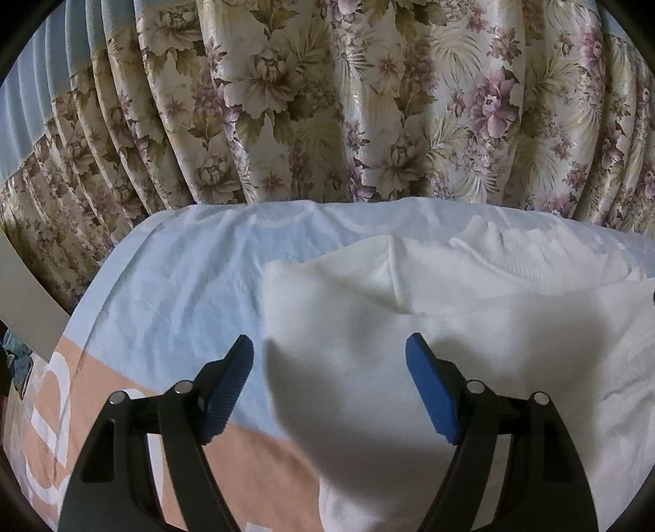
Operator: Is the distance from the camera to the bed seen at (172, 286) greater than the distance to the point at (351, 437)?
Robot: Yes
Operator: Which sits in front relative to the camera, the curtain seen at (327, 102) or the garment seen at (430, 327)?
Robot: Looks like the garment.
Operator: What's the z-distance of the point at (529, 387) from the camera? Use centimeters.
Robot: Close to 11.0cm.
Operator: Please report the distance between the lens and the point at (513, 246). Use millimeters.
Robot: About 193mm from the camera.
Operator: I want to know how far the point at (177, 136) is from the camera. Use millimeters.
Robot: About 394mm from the camera.
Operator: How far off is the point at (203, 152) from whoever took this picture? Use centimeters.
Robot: Close to 45.3cm.
